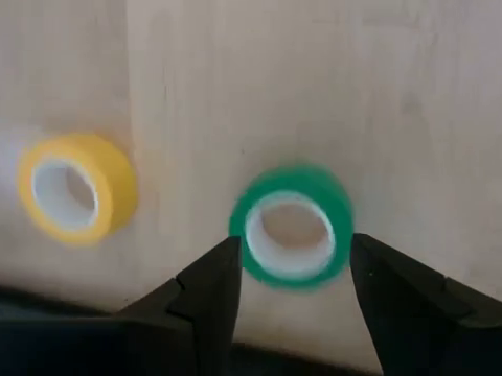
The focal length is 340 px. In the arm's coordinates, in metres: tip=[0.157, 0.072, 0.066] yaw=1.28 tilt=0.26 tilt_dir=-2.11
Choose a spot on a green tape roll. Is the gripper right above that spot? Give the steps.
Green tape roll: at (292, 226)
Where the gripper would land: (314, 198)
Offset right in the picture ~ -0.014 m
Offset up in the picture ~ -0.024 m
Picture right, in the arm's axes = (cos(yaw), sin(yaw)) = (cos(1.28), sin(1.28)) = (0.287, 0.958)
Picture up, in the arm's axes = (-sin(yaw), cos(yaw)) = (-0.958, 0.287)
Move = offset right * picture right + offset up * picture up = -0.014 * (0.287, 0.958) + (-0.024) * (-0.958, 0.287) = (0.019, -0.020) m
Goal = tip + move = (0.157, 0.072) + (0.019, -0.020) = (0.176, 0.052) m
Length of the move = sqrt(0.019**2 + (-0.020)**2) = 0.028 m
Lined up (within 0.02 m)? 0.028 >= 0.02, so no
